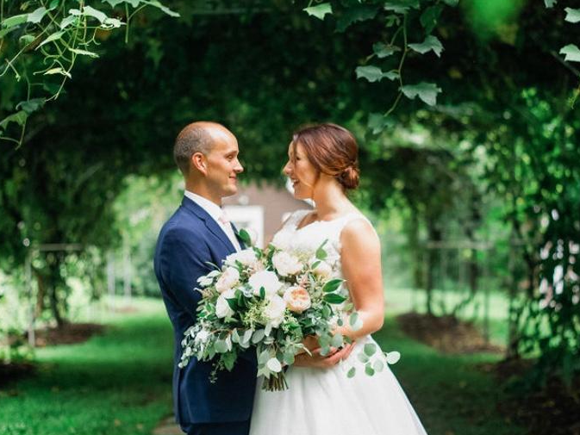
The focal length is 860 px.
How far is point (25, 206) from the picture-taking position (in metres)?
11.5

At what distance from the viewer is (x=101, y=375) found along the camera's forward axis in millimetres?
9519

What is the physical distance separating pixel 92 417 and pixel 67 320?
7457mm

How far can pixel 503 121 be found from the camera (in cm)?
781

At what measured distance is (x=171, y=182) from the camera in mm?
17694

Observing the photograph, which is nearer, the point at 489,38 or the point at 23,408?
the point at 489,38

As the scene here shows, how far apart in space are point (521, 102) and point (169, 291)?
5.41 metres

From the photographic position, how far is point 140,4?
4.59 m

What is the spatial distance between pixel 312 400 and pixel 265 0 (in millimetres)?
3222

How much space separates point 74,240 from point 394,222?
313 inches

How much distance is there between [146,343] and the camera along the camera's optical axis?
12801mm

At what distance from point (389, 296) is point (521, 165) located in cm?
1642

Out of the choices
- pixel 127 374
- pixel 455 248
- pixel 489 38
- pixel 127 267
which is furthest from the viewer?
pixel 127 267

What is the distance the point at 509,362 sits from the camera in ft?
30.8

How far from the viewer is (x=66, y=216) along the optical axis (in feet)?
44.9

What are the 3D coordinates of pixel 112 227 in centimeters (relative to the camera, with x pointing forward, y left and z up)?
(1643, 338, -20)

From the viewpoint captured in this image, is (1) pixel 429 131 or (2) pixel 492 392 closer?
(2) pixel 492 392

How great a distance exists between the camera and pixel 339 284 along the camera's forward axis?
2882 millimetres

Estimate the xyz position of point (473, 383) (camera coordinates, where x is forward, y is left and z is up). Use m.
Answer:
(8.70, -1.87, -1.70)

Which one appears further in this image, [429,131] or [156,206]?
[156,206]

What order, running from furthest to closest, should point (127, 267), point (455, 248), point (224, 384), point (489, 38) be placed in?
point (127, 267) → point (455, 248) → point (489, 38) → point (224, 384)

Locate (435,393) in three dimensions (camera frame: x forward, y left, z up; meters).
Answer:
(8.26, -1.41, -1.70)

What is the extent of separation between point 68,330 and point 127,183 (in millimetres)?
4453
